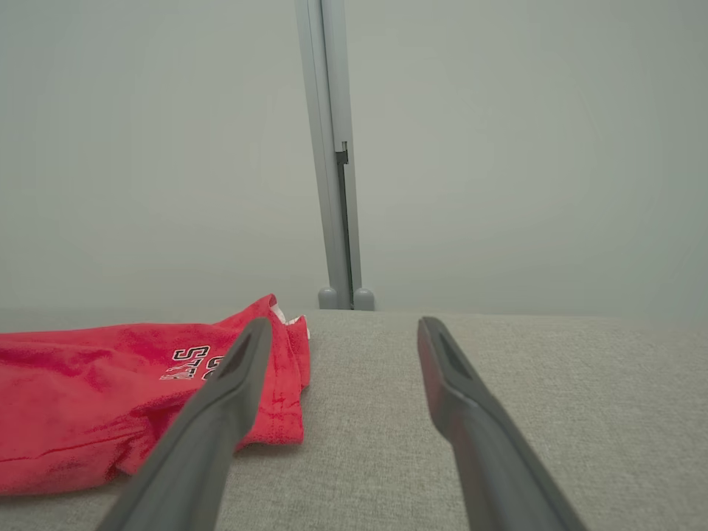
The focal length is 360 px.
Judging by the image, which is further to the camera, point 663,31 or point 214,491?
point 663,31

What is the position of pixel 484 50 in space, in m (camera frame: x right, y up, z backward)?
(0.175, 0.288, -0.516)

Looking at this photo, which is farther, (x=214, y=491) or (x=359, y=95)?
(x=359, y=95)

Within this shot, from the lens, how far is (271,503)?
0.549 ft

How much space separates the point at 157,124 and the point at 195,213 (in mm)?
163

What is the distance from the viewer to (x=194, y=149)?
64.4 centimetres

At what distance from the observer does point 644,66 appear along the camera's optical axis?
488 millimetres

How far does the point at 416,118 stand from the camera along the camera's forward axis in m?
0.564

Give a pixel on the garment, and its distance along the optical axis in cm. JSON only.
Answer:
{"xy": [51, 397], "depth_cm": 18.9}

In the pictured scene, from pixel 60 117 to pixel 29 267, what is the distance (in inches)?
15.79

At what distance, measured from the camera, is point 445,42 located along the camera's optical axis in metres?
0.521

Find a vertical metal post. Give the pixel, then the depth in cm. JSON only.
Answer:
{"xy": [328, 155], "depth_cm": 61.6}

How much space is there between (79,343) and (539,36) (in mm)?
623

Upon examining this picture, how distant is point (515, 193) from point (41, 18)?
83.5cm

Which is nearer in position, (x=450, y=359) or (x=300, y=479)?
(x=450, y=359)

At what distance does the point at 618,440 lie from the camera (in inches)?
7.72

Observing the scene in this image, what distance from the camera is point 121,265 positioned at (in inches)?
30.46

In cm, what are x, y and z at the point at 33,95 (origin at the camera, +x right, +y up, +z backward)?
(-59.3, 31.6, -65.2)

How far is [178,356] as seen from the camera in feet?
0.881
